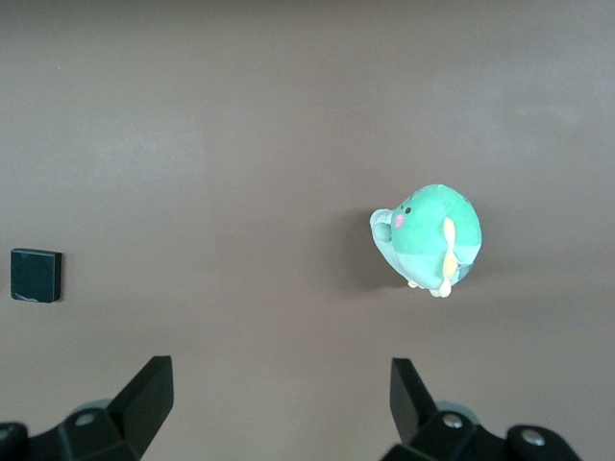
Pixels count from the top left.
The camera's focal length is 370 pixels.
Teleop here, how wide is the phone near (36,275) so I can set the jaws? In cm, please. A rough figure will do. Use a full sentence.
In reality, the phone near (36,275) is 8 centimeters wide.
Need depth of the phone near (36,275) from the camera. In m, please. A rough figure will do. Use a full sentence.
The distance from the camera to the phone near (36,275) is 0.60 meters.
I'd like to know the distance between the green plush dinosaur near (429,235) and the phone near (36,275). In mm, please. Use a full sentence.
From the green plush dinosaur near (429,235) to the phone near (36,275) it is 613 millimeters.
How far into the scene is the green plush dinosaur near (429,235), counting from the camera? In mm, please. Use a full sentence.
The green plush dinosaur near (429,235) sits 415 millimeters from the camera.
